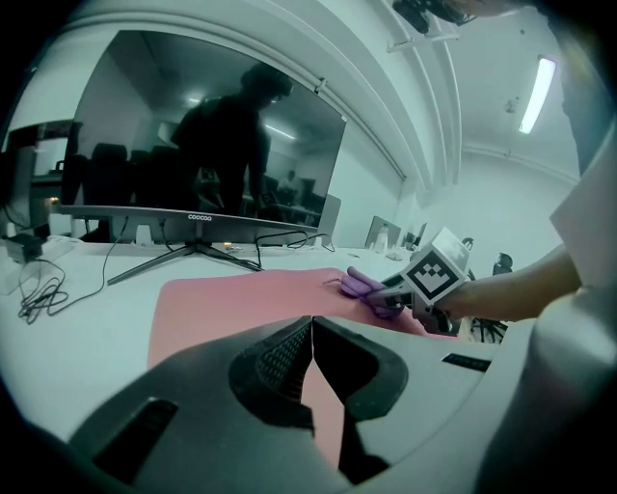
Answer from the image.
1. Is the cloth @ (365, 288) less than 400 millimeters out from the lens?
yes
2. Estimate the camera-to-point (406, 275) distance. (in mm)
~179 millimeters
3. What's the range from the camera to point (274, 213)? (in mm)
~330 millimeters
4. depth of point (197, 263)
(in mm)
~273 millimeters
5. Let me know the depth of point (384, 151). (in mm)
~1275 millimeters
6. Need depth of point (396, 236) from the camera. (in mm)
~1412 millimeters
